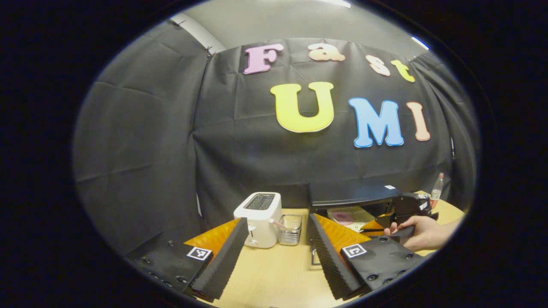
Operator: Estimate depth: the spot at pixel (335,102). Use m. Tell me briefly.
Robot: The range from the camera to the spot at pixel (335,102) is 0.656 m.
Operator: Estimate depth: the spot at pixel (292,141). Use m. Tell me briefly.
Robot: The range from the camera to the spot at pixel (292,141) is 0.683 m.
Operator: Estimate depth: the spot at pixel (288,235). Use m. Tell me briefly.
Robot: The range from the camera to the spot at pixel (288,235) is 0.401 m.
